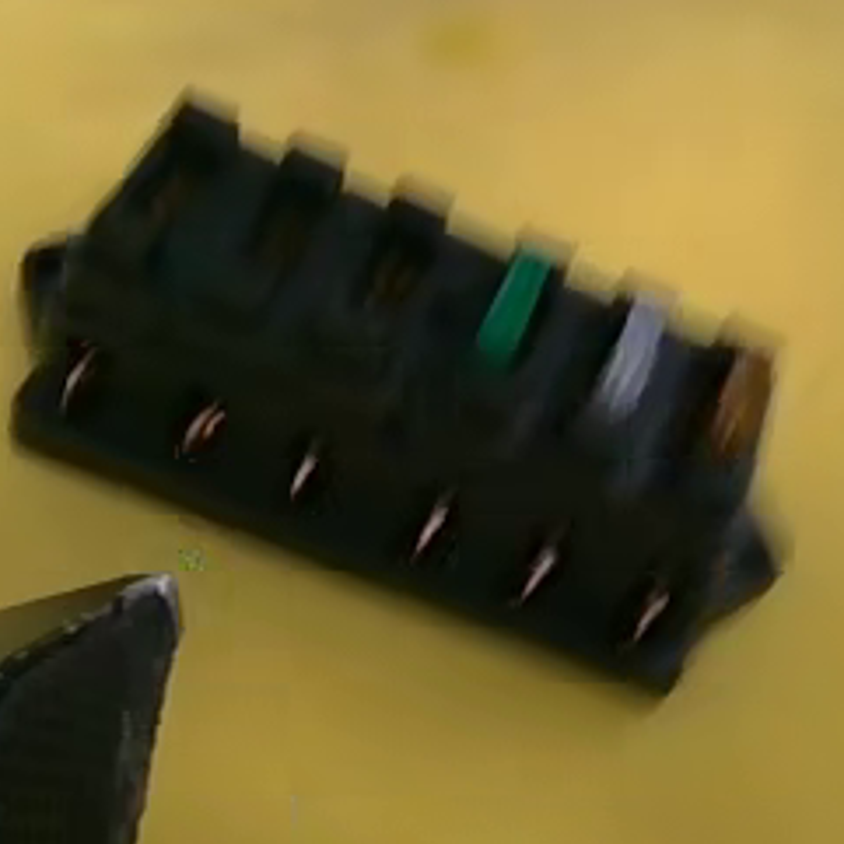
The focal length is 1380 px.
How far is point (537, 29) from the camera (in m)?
0.267
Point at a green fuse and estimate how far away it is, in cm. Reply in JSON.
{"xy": [520, 295], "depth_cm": 17.2}
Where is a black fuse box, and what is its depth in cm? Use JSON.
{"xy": [278, 348], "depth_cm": 16.3}
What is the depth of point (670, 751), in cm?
18.4
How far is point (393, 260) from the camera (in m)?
0.175
